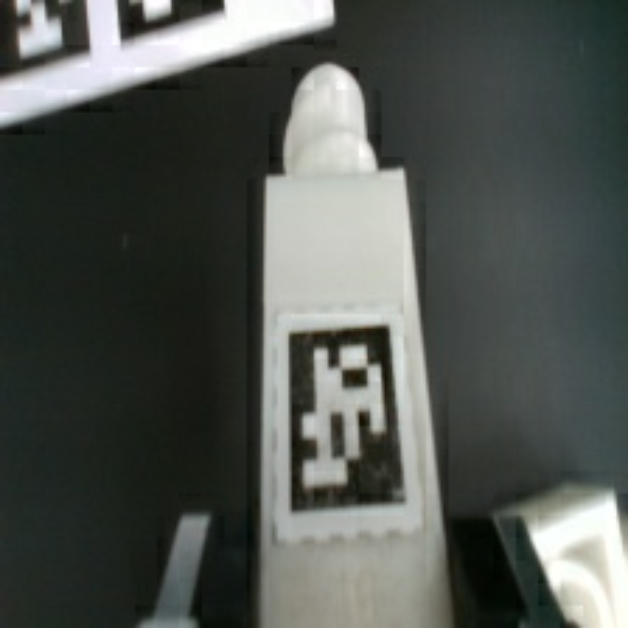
Q: At what distance from the camera does pixel [262, 189] appear? In cm, please. Return JSON.
A: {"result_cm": 19.8}
Q: Is pixel [550, 351] farther from the camera than pixel [584, 598], or is it the other way around? Return JSON.
A: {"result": "pixel [550, 351]"}
Q: what is distance of pixel [242, 88] to the camera
In cm, please. Return JSON.
A: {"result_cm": 20.2}
Q: Could you estimate how far pixel [138, 208] is from the camera? In cm, please. Return JSON.
A: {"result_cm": 19.3}
Q: What distance is pixel [536, 124] from the camera at? In cm, please. Return JSON.
A: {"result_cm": 21.1}
Q: Give the depth of pixel [267, 113] relative to the camera. In cm, please. Return JSON.
A: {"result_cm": 20.2}
